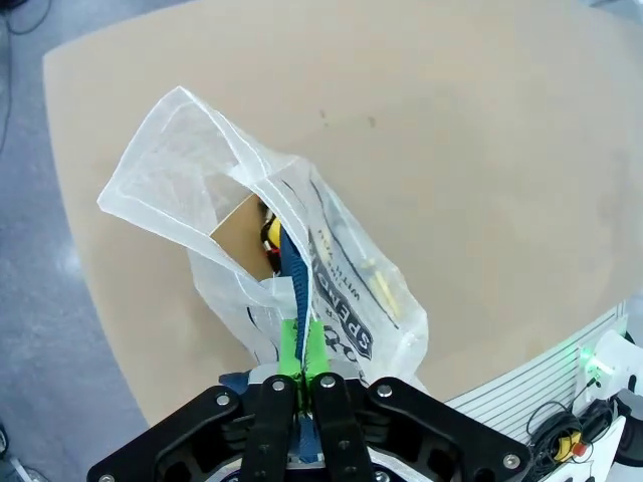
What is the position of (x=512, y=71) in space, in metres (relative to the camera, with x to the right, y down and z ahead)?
(0.271, -0.247, 0.426)

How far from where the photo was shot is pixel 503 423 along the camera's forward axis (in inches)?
29.45

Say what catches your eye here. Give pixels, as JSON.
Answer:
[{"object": "yellow roll", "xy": [275, 235]}, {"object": "open bag", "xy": [190, 171]}, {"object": "pale yellow stick", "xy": [388, 289]}]

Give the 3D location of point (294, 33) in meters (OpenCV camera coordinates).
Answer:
(-0.030, -0.243, 0.368)

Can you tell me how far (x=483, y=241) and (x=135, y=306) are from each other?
0.451 meters

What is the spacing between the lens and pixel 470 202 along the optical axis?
446 mm

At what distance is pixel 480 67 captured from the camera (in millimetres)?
417

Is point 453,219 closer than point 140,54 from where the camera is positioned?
No

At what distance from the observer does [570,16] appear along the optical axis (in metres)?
0.431

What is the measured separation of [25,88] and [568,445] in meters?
2.255

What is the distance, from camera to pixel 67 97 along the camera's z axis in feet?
1.076

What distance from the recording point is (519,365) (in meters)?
0.518

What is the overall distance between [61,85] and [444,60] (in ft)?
1.556

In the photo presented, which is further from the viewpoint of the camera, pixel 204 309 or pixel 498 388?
pixel 498 388

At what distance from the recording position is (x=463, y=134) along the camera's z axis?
1.404ft

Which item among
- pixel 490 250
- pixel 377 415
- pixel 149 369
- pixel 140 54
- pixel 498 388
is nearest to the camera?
pixel 377 415

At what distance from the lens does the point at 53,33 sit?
985mm

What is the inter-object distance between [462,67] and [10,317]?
177.1cm
